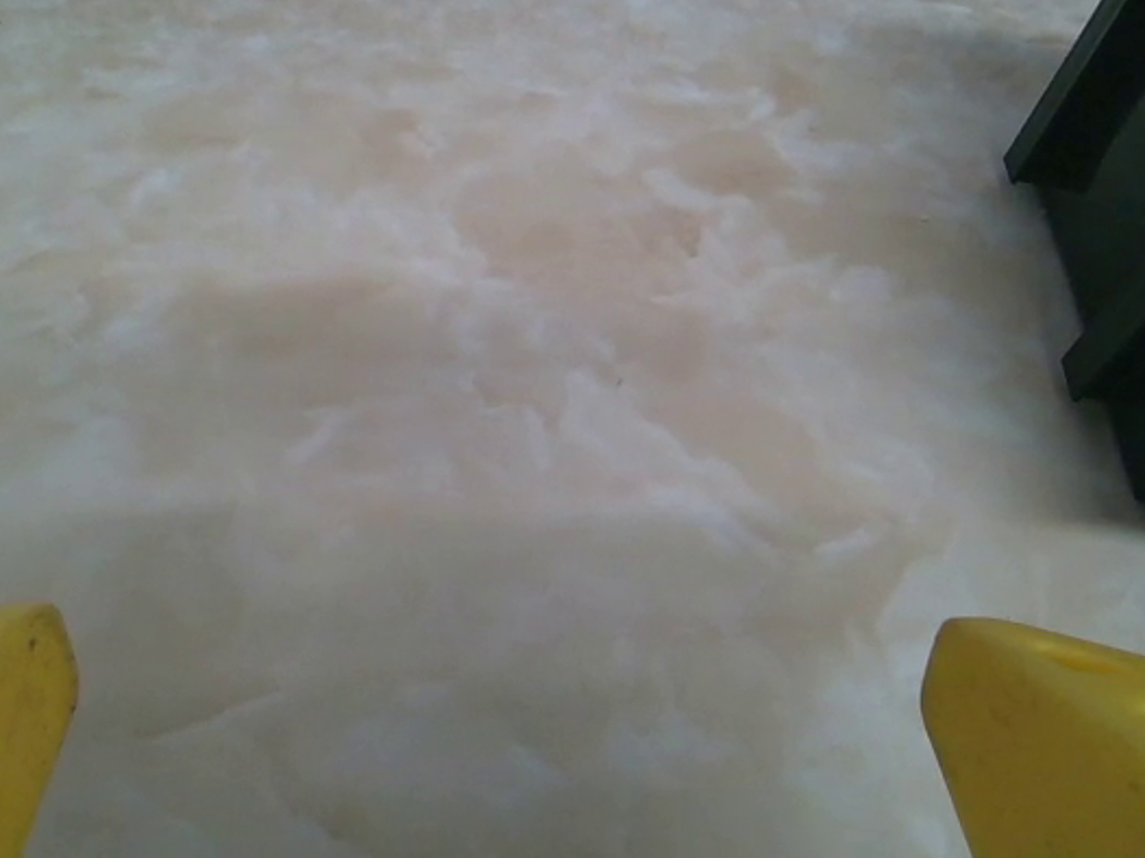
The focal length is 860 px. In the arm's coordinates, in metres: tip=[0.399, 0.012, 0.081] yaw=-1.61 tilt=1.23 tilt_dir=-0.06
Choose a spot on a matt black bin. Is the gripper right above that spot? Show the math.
Matt black bin: at (1126, 184)
Spot straight below the gripper: (466, 833)
Error right in the picture ≈ 0.167 m
Error up in the picture ≈ 0.148 m
Picture right, in the arm's axes = (cos(yaw), sin(yaw)) = (cos(-1.61), sin(-1.61)) = (-0.039, -0.999)
Picture up, in the arm's axes = (-sin(yaw), cos(yaw)) = (0.999, -0.039)
Move = error right × picture right + error up × picture up = 0.167 × (-0.039, -0.999) + 0.148 × (0.999, -0.039) = (0.141, -0.173) m
Goal = tip + move = (0.399, 0.012) + (0.141, -0.173) = (0.540, -0.161) m
Distance to move = √(0.141² + (-0.173)²) = 0.223 m
Lined up (within 0.02 m)? 0.223 ≥ 0.02, so no
